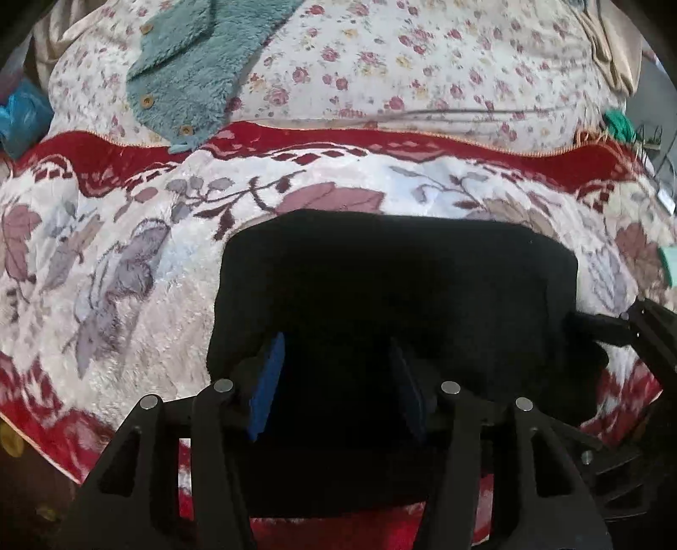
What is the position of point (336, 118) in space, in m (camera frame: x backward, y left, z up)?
(-0.362, -0.002, 0.253)

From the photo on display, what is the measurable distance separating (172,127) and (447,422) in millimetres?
511

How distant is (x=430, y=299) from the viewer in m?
0.119

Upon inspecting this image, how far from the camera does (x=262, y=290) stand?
12.6 centimetres

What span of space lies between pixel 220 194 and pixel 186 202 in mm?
35

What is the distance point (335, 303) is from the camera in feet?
0.393

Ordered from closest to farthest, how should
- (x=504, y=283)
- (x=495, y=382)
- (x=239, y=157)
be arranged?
(x=495, y=382)
(x=504, y=283)
(x=239, y=157)

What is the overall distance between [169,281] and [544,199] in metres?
0.430

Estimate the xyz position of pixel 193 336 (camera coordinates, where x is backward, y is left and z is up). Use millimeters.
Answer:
(-139, 86, -36)

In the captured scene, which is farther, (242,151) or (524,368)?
(242,151)

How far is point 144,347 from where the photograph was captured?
13.0 centimetres

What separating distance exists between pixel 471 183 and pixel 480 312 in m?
0.191

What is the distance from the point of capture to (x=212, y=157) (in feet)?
0.858

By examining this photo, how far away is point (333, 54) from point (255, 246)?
37.8 cm

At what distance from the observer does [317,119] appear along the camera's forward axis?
0.362 meters

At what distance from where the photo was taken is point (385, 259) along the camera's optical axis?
0.128 meters

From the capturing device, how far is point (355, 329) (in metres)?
0.114

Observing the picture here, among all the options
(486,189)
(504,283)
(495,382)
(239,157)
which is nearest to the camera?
(495,382)

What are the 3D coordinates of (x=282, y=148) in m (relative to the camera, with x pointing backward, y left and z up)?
(-0.301, 0.068, 0.165)

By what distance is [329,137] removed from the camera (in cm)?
33.2

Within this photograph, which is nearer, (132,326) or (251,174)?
(132,326)

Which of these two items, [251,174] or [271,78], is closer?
[251,174]

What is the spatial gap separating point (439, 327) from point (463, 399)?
48 mm
